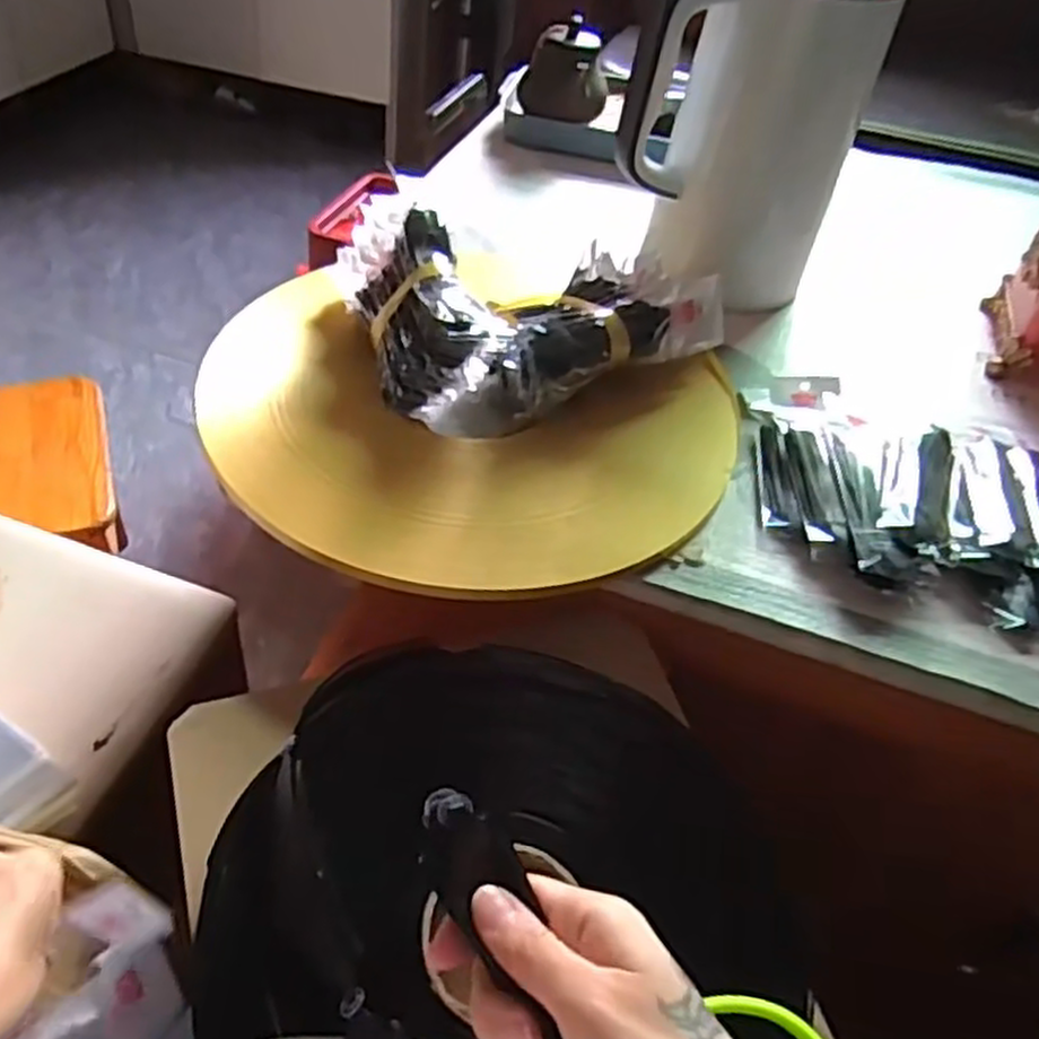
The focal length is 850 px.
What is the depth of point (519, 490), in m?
0.61
